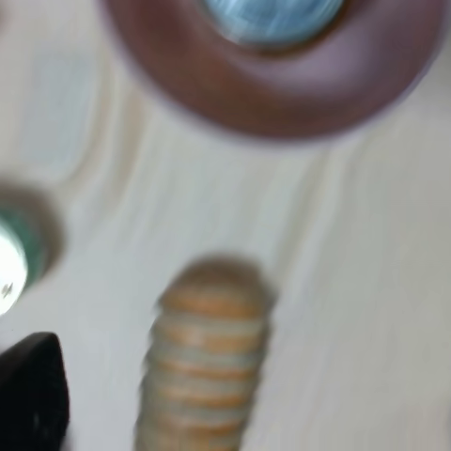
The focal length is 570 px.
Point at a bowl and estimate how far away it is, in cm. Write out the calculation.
Pixel: (278, 94)
Edge pixels: (142, 69), (421, 69)
Apparent size = 421 − 142 = 279 px
True size ≈ 13.6 cm
Distance = focal length × true size / apparent size = 570 × 13.6 / 279 = 27.8 cm
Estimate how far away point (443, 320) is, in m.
0.34
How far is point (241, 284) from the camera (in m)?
0.33
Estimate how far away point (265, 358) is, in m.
0.34
